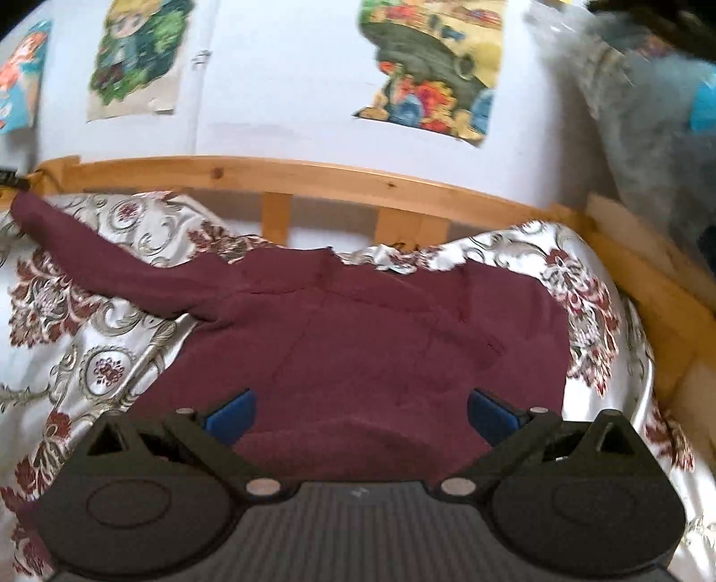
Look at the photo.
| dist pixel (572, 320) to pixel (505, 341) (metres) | 0.100 |
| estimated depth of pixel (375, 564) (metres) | 0.037 |
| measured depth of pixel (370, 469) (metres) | 0.247 |
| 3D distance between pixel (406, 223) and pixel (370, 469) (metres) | 0.382 |
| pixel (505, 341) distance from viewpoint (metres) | 0.322 |
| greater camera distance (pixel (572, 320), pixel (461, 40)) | pixel (461, 40) |
